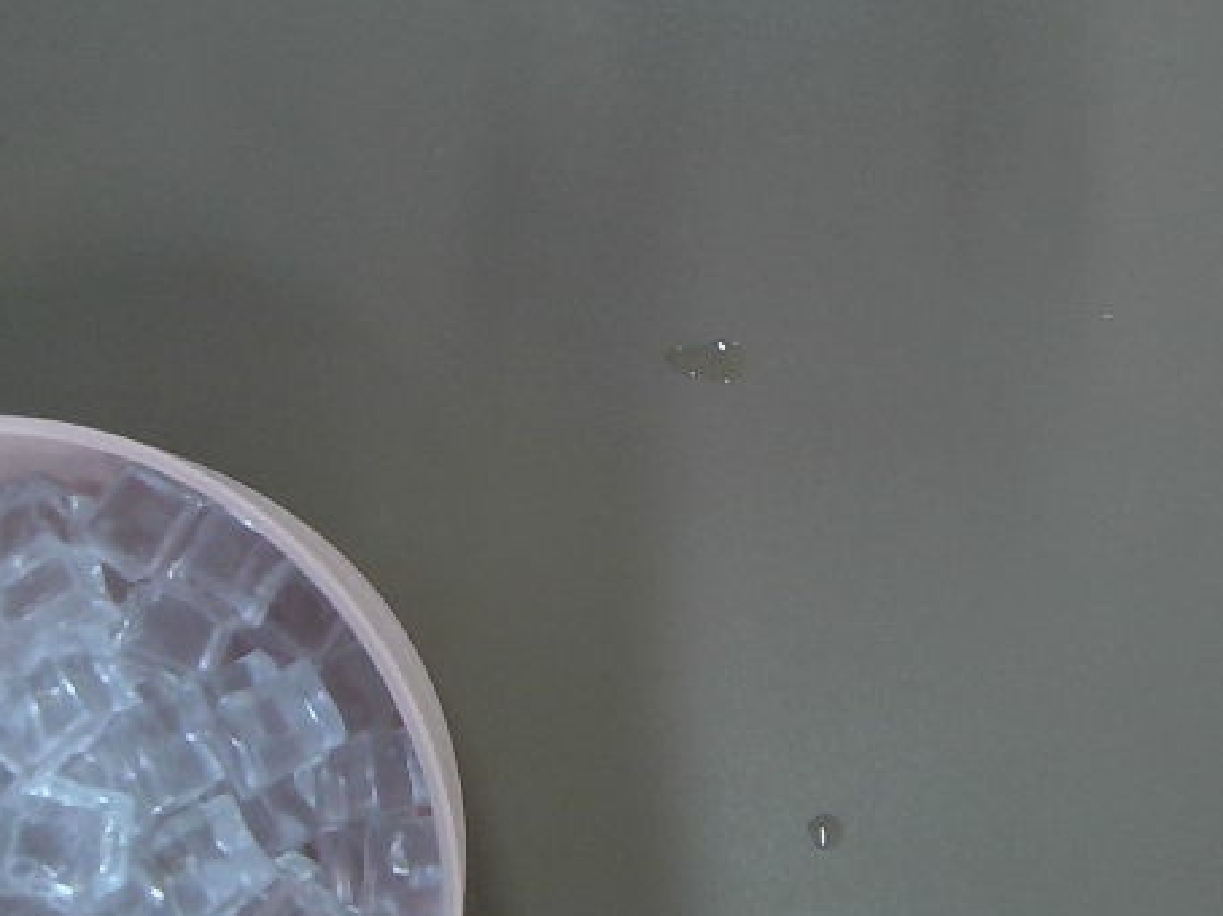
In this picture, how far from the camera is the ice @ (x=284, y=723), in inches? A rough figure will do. Depth: 12 inches.
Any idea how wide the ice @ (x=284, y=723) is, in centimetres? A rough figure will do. Around 3 centimetres, I'd say.
